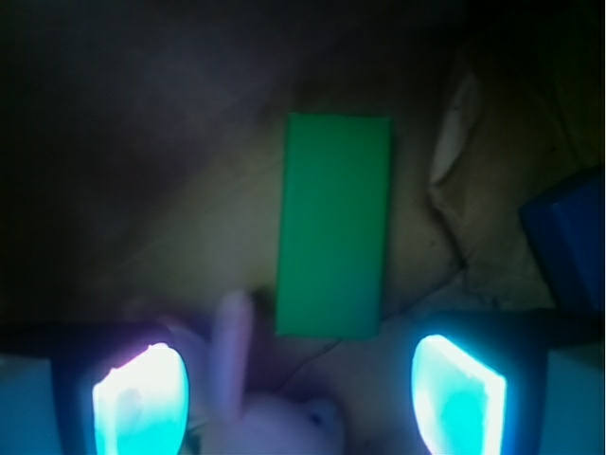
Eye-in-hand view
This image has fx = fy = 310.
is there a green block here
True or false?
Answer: True
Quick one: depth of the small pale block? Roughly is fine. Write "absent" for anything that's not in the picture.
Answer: absent
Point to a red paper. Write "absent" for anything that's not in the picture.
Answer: absent
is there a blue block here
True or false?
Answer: True
